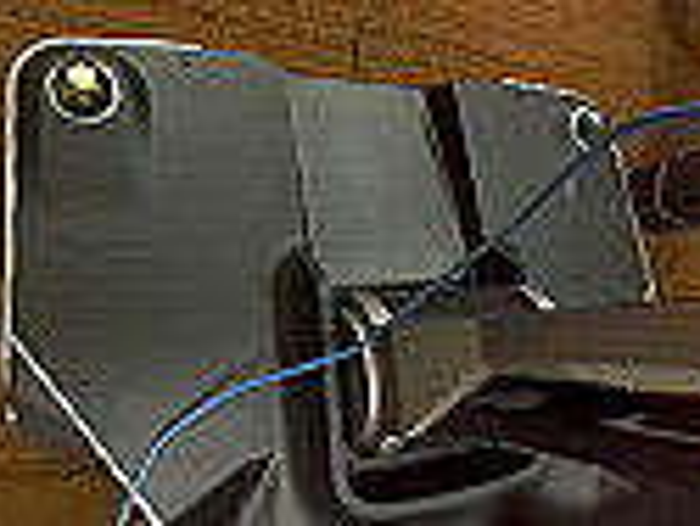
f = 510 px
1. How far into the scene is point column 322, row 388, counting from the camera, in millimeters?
409 millimeters.
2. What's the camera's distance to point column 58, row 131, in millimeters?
391 millimeters.
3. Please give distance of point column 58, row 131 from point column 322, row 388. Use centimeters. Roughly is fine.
29 centimeters.
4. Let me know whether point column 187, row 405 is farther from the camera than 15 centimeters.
Yes.
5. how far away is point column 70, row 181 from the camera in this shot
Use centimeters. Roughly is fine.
39 centimeters.
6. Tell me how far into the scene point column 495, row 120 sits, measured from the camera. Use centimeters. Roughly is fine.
56 centimeters.
